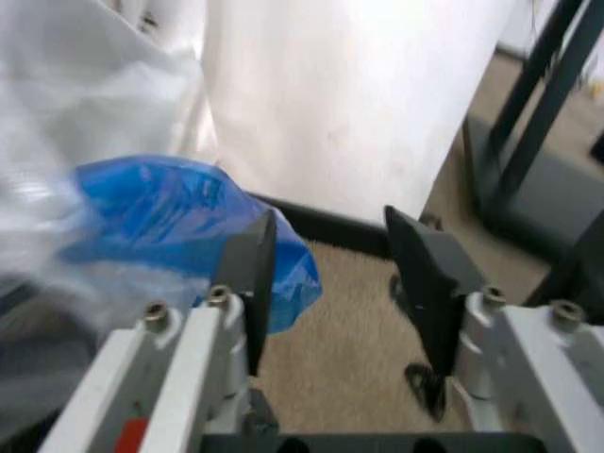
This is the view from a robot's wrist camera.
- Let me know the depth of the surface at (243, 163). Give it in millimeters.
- Around 477 mm
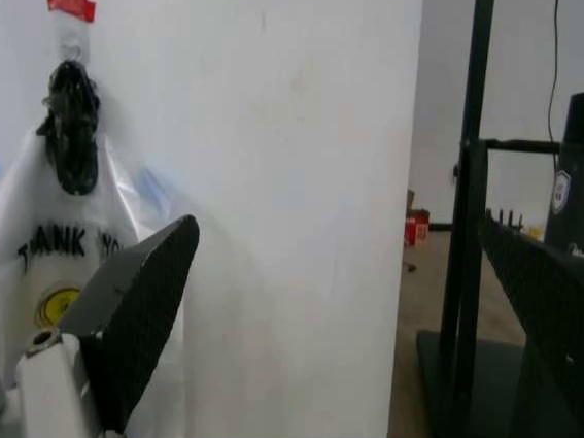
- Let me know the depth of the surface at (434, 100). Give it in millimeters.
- Around 2507 mm
